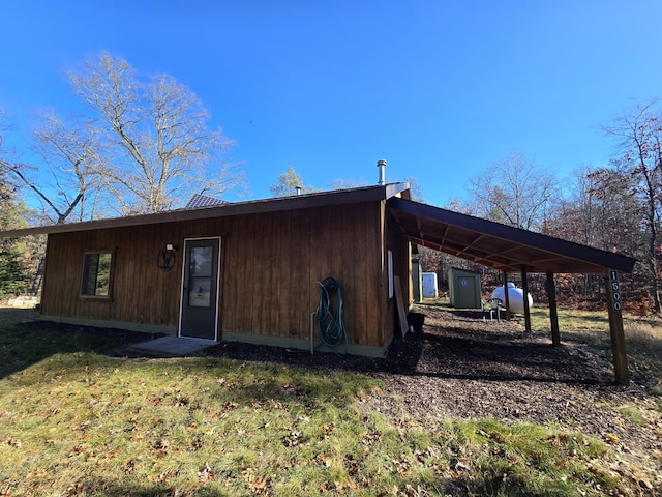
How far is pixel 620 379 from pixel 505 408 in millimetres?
1889

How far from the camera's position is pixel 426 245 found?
9.66 metres

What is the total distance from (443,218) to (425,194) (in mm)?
21016

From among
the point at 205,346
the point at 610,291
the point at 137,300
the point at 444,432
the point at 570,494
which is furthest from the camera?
the point at 137,300

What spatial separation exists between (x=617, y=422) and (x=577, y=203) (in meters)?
19.1

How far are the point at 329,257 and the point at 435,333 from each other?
3554mm

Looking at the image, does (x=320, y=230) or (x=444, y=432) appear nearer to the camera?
(x=444, y=432)

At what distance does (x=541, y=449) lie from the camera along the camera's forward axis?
216 centimetres

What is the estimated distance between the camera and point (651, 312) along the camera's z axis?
11.0m

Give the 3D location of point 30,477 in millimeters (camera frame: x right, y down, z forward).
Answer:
(-2007, 1530, 1940)

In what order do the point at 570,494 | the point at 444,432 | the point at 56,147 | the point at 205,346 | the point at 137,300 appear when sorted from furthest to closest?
the point at 56,147 > the point at 137,300 > the point at 205,346 > the point at 444,432 > the point at 570,494

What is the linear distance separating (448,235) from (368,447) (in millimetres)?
5016

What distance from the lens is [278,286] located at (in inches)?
197

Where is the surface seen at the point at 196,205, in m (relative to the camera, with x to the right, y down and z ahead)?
(-4.37, -1.39, 9.41)

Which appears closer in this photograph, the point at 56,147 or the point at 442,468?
the point at 442,468

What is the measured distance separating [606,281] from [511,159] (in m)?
18.9

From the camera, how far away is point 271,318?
16.4 ft

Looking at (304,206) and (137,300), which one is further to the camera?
(137,300)

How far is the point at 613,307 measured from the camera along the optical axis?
138 inches

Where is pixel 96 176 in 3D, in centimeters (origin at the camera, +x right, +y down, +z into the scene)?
(-1333, -409, 1653)

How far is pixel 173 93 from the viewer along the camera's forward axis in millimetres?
16672

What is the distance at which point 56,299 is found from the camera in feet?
24.0

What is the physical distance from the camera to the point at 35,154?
15453mm
